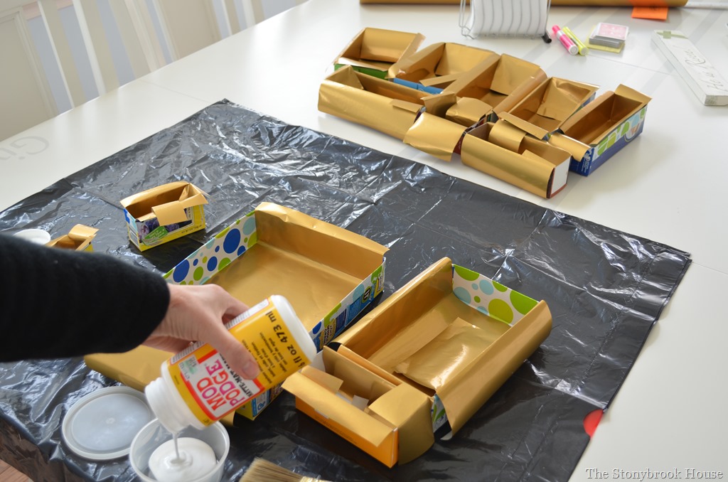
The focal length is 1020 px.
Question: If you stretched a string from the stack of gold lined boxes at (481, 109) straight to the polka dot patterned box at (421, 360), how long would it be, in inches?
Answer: ~18.3 in

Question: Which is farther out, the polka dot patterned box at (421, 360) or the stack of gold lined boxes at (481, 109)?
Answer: The stack of gold lined boxes

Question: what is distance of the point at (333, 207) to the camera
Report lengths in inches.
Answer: ~51.6 in

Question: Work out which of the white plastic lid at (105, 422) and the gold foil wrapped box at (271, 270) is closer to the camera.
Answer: The white plastic lid

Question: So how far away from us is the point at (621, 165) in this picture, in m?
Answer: ~1.377 m

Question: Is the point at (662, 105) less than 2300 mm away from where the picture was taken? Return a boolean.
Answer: True

